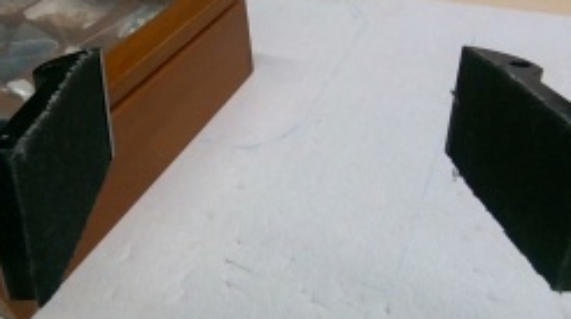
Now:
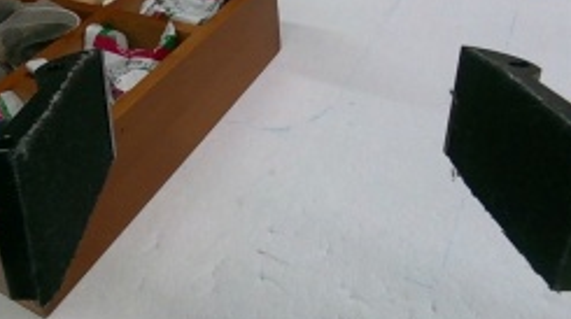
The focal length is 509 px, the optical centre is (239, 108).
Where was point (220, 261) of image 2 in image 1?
[189, 271]
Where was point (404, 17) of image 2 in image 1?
[370, 40]
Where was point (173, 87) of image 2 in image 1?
[147, 106]
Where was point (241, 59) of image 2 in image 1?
[213, 80]
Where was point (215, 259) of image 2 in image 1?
[185, 268]
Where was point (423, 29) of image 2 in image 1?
[387, 51]
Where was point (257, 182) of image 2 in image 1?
[227, 196]
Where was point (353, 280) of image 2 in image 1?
[313, 286]
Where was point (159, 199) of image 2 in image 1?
[133, 213]
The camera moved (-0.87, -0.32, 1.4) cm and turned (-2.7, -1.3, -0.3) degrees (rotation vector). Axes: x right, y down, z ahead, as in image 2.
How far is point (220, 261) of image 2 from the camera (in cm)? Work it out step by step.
Same point in image 1: (189, 271)
Lens distortion: small
Without the rotation = (189, 271) rotated by (2.7, 1.3, 0.3) degrees = (200, 244)
Shift in x = 200 - 220 = -20 px
Pixels from centre = 200 - 239 = -39 px
Depth = (focal length * move right - pixels from centre * move ahead) / shift = (509 * (-0.87) - (-39) * 1.4) / (-20) = (-442.83 - (-54.6)) / (-20) = -388.23 / (-20) = 19.4 cm
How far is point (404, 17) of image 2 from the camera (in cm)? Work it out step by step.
Same point in image 1: (370, 40)
Lens distortion: small
Without the rotation = (370, 40) rotated by (2.7, 1.3, 0.3) degrees = (384, 16)
Shift in x = 384 - 404 = -20 px
Pixels from centre = 384 - 239 = 145 px
Depth = (focal length * move right - pixels from centre * move ahead) / shift = (509 * (-0.87) - 145 * 1.4) / (-20) = (-442.83 - 203) / (-20) = -645.83 / (-20) = 32.3 cm
